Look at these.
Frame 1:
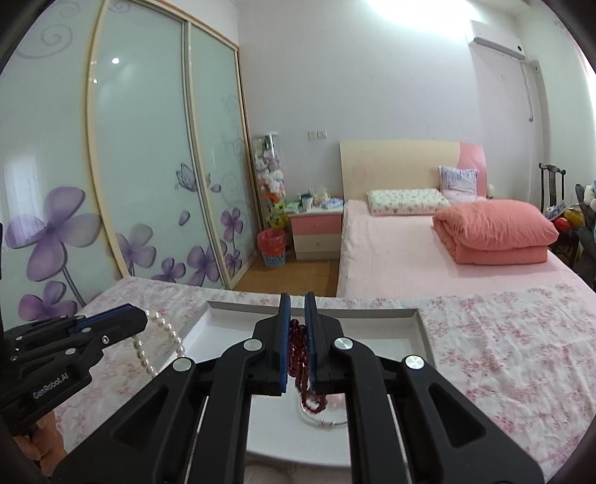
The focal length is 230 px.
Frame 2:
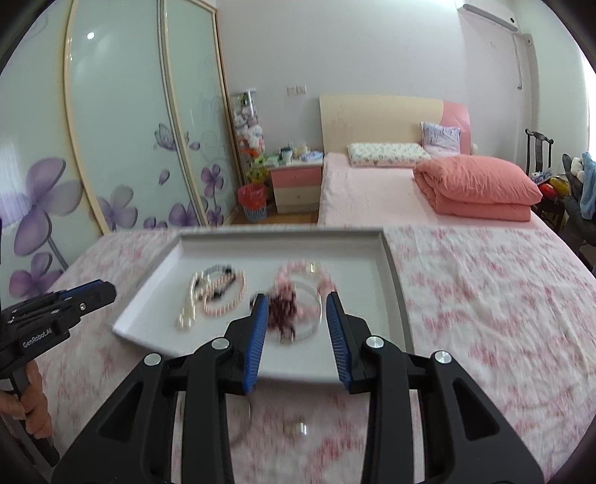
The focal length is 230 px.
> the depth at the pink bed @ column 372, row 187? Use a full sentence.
The pink bed @ column 372, row 187 has a depth from the camera of 1.27m.
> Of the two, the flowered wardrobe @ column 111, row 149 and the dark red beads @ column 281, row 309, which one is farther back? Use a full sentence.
Of the two, the flowered wardrobe @ column 111, row 149 and the dark red beads @ column 281, row 309, the farther is the flowered wardrobe.
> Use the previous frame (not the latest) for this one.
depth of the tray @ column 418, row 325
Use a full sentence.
From where the picture was taken, the tray @ column 418, row 325 is about 0.25m away.
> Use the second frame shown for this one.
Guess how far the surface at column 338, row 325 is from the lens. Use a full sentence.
From the lens, the surface at column 338, row 325 is about 0.09m away.
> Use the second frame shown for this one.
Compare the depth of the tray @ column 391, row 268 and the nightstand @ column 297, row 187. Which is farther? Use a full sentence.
For the tray @ column 391, row 268 versus the nightstand @ column 297, row 187, the deeper object is the nightstand.
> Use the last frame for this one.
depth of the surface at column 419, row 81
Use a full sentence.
The picture puts the surface at column 419, row 81 at a depth of 1.49m.
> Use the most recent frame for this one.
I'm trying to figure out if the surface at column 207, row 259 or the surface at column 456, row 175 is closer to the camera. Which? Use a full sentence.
Between the surface at column 207, row 259 and the surface at column 456, row 175, the one that comes first in depth is the surface at column 207, row 259.
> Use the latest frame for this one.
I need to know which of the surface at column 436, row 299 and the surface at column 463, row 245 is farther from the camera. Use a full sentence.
Comparing the surface at column 436, row 299 with the surface at column 463, row 245, the object at greater depth is the surface at column 463, row 245.
